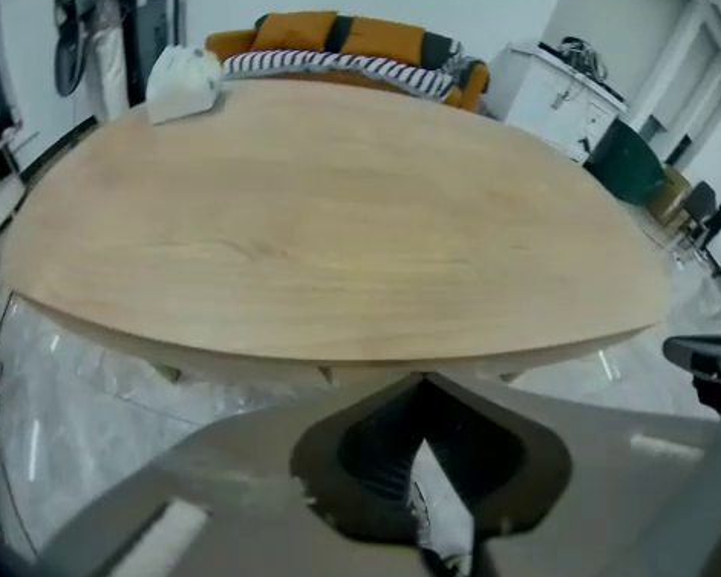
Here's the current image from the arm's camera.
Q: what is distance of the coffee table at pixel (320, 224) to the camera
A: 0.162 m
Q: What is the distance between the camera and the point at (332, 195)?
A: 0.179 m
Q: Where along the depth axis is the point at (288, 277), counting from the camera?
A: 0.138 m
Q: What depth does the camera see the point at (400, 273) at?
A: 0.144 m
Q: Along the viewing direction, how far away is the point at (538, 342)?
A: 0.120 m
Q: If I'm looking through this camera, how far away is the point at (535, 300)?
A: 0.137 m
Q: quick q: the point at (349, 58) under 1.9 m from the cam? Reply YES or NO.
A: YES
